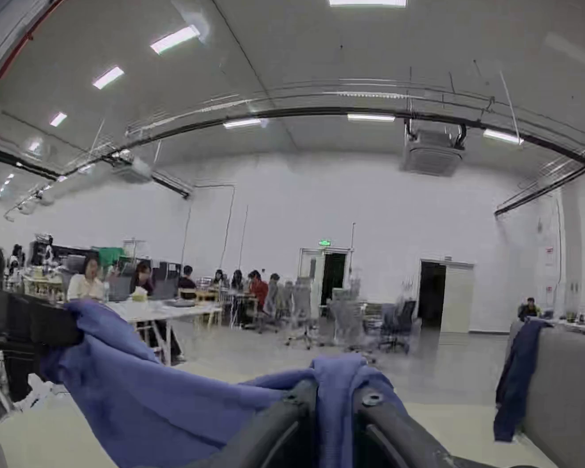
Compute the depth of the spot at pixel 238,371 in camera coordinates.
The spot at pixel 238,371 is at a depth of 262.3 cm.
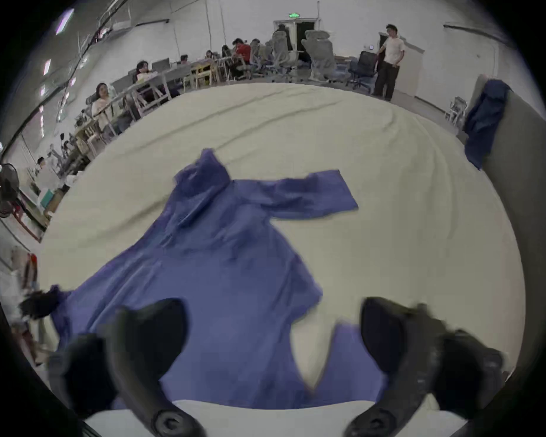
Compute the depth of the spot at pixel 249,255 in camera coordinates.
The spot at pixel 249,255 is at a depth of 19.7 cm.
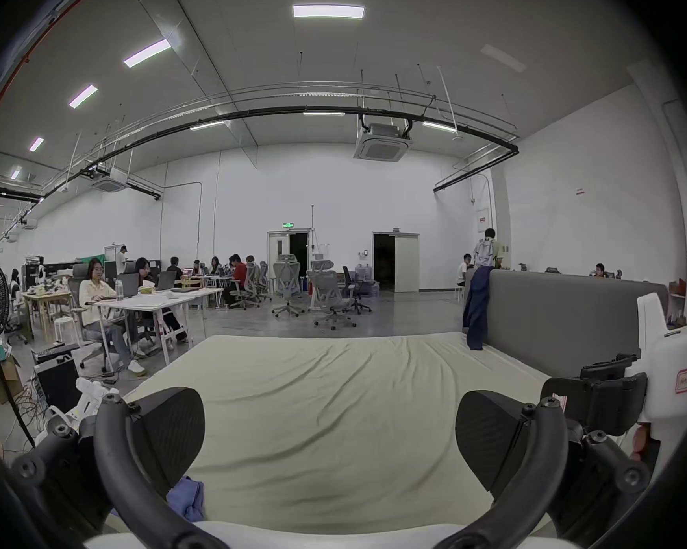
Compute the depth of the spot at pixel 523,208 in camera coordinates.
The spot at pixel 523,208 is at a depth of 586.9 cm.
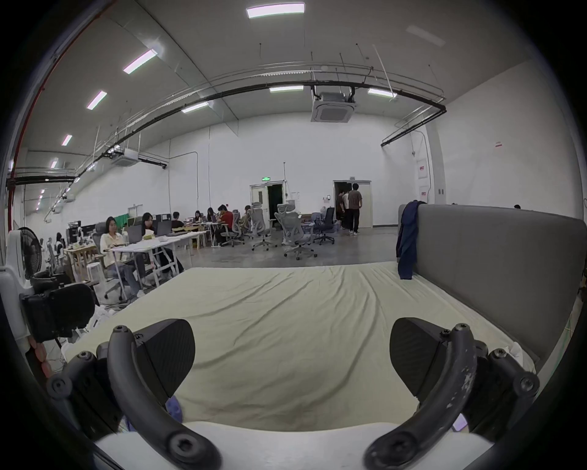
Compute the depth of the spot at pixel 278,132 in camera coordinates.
The spot at pixel 278,132 is at a depth of 669.8 cm.
